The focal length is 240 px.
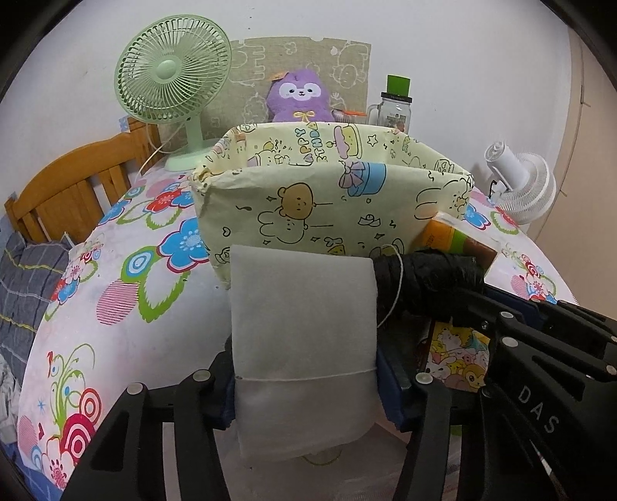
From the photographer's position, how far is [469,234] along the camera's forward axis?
0.129 m

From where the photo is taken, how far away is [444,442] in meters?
0.044

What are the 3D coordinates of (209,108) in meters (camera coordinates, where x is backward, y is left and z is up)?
(-0.463, 0.258, 0.409)

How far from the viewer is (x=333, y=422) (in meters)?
0.084

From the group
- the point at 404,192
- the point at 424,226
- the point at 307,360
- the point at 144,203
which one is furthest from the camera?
the point at 144,203

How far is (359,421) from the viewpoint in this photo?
0.288ft

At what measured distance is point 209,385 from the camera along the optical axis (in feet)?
0.230

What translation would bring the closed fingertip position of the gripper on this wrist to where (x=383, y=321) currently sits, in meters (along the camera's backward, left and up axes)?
(-0.005, -0.044, 0.004)

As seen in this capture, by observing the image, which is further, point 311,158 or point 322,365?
point 311,158

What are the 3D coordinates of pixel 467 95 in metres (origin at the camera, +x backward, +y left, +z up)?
(-0.476, -0.502, 0.557)

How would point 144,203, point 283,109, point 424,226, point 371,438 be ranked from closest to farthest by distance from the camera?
point 371,438 < point 424,226 < point 144,203 < point 283,109

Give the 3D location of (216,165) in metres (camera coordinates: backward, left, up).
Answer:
(-0.152, 0.068, 0.076)

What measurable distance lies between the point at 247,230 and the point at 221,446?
13.4 centimetres

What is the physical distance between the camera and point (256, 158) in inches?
9.70

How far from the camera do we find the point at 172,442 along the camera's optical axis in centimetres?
9.8

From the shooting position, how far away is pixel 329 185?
0.412ft

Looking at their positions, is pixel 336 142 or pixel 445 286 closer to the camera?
pixel 445 286

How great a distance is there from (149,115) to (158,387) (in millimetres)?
425

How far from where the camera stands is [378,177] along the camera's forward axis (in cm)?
12.7

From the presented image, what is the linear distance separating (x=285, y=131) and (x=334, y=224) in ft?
0.509

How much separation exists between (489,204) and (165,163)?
2.290 ft

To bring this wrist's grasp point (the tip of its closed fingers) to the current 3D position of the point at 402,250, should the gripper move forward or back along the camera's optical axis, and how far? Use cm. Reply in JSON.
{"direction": "forward", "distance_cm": 4.5}

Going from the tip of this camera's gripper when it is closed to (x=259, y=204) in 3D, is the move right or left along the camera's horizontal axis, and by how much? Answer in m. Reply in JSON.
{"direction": "left", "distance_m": 0.029}

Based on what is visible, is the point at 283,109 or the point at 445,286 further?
the point at 283,109

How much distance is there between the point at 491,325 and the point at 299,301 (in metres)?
0.091

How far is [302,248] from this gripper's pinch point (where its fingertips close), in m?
0.057

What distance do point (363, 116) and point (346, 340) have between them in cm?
51.7
